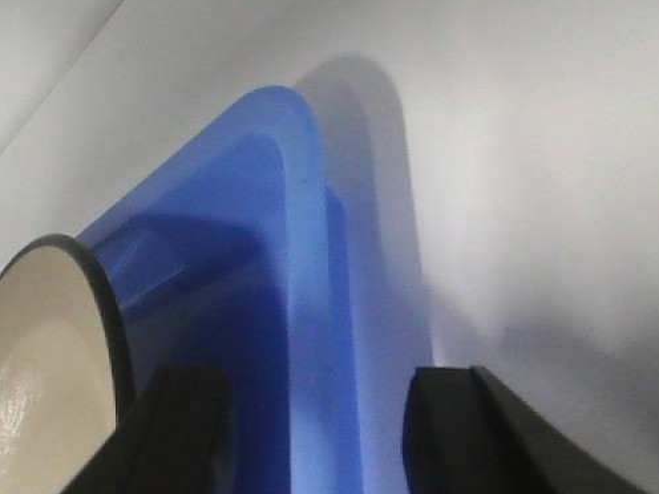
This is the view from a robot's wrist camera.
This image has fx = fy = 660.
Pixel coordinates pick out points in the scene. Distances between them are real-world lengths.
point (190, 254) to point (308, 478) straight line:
124 mm
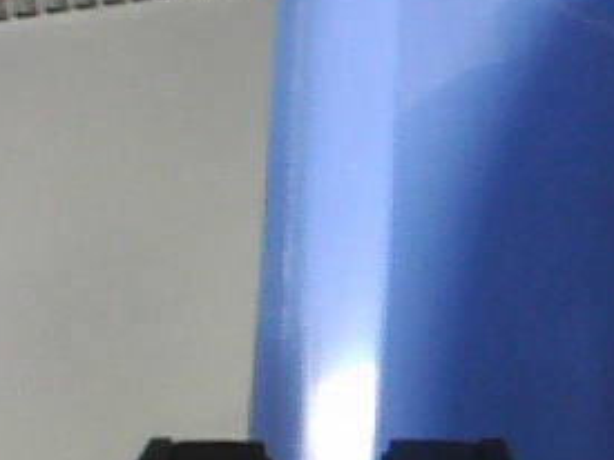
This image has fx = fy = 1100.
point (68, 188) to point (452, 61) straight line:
996 mm
